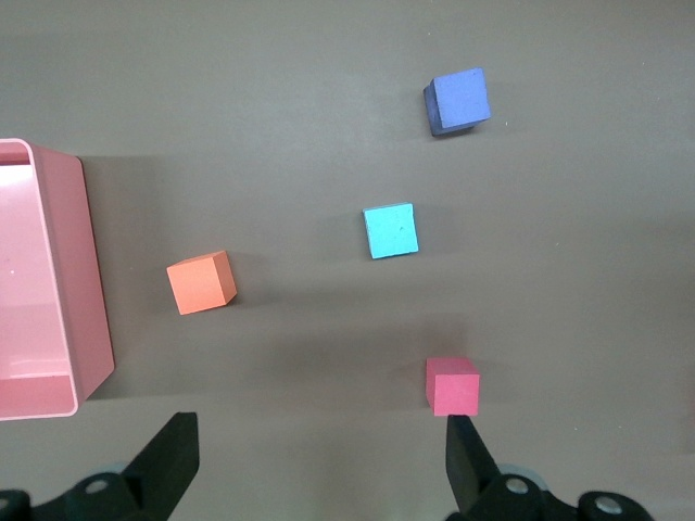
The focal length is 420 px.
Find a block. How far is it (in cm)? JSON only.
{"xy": [457, 103], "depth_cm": 49.1}
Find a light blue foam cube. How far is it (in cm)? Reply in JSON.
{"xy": [392, 233], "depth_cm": 51.3}
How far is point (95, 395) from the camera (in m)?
0.605
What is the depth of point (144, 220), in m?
0.565
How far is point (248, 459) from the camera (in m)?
0.626
